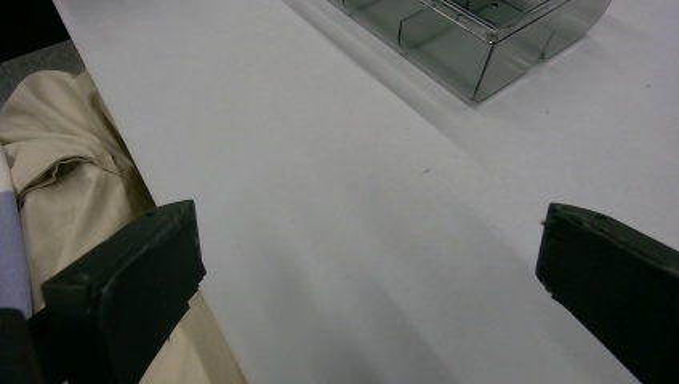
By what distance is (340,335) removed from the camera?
0.465 feet

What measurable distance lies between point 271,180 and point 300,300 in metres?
0.065

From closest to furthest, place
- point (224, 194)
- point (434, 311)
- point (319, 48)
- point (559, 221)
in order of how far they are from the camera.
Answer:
point (559, 221) < point (434, 311) < point (224, 194) < point (319, 48)

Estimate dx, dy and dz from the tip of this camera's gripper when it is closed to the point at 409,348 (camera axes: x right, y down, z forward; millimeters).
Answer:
(19, 56, 26)

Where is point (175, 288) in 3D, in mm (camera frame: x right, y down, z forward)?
(-35, 21, 74)

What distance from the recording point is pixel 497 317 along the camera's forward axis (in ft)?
0.468

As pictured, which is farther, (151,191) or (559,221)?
(151,191)

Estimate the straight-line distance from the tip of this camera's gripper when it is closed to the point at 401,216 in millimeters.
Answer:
60

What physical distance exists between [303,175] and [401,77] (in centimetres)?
9.3

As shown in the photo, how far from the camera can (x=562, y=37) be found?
0.688 feet

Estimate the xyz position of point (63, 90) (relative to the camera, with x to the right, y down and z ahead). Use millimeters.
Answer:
(-220, -81, 275)

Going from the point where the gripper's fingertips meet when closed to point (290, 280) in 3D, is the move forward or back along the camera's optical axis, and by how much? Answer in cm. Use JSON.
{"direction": "forward", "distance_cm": 4.2}

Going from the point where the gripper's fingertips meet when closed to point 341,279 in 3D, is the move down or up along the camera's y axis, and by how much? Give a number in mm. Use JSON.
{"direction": "down", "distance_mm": 32}

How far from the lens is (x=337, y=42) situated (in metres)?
0.241

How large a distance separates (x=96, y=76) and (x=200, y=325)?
0.191 metres

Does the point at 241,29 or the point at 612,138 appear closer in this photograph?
the point at 612,138

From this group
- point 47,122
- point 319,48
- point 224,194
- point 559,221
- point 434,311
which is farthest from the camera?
point 47,122

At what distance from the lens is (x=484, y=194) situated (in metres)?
0.173

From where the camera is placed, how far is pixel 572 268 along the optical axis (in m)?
0.081

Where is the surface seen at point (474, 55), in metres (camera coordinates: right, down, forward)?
(0.068, -0.068, 0.174)

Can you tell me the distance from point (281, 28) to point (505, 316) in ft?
0.757

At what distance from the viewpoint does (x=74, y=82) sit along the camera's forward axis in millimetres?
280

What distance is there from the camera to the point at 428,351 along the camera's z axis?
5.41 inches

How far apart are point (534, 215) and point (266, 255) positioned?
0.421 ft

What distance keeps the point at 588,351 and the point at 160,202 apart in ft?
0.664

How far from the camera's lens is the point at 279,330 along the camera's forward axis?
14.4cm

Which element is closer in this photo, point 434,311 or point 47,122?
point 434,311
